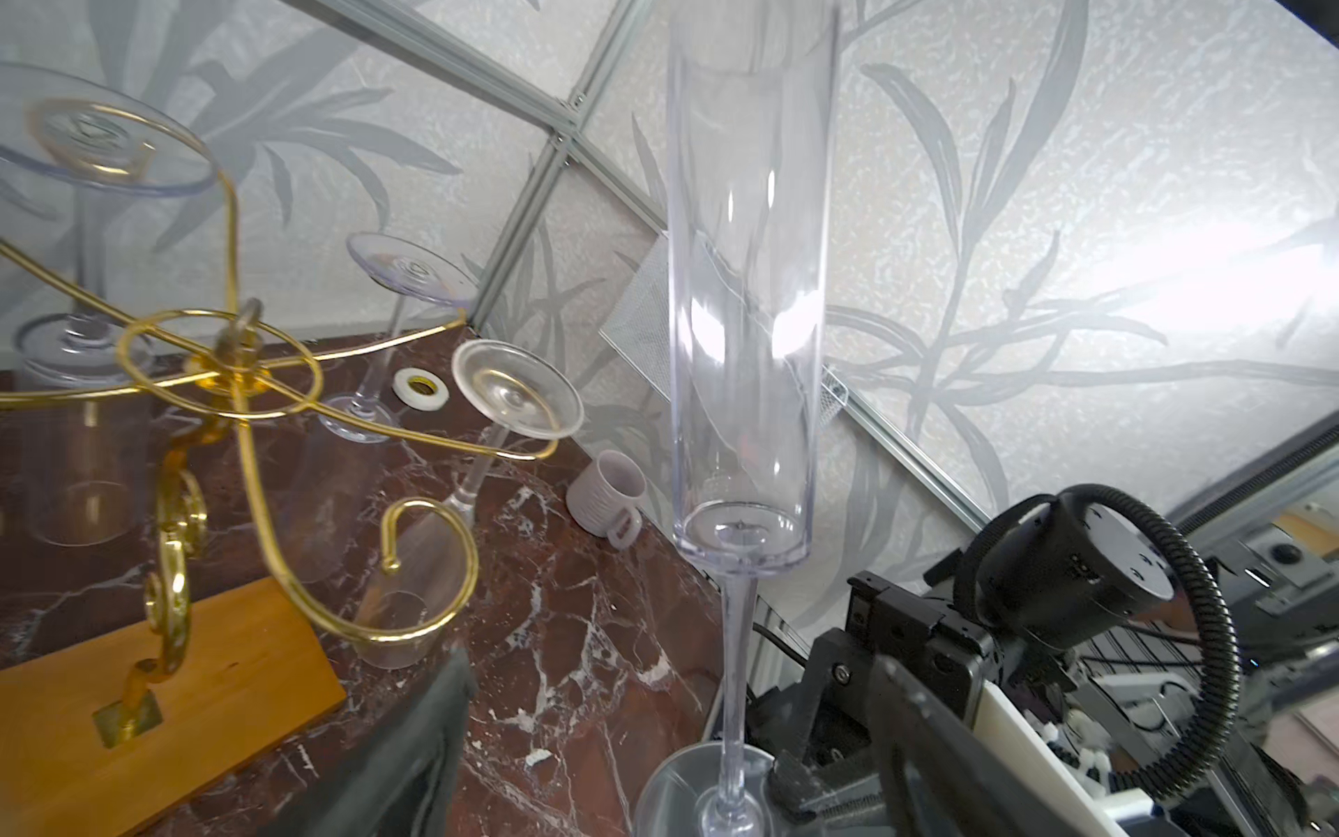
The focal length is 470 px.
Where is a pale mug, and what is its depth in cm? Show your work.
Position in the image: (607, 492)
Endpoints: (586, 530), (640, 470)
Apparent size = sqrt((640 - 586)**2 + (530 - 470)**2) = 81 px
Physical size ~ 12.0 cm
Distance from the camera = focal length * physical size / apparent size = 470 * 12.0 / 81 = 69.6 cm
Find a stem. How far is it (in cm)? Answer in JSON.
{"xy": [732, 786], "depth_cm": 16.5}
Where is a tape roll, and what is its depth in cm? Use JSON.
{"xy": [420, 388], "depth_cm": 69.0}
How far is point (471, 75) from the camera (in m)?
0.57
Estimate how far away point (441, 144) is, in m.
0.64
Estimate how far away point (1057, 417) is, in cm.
64.4
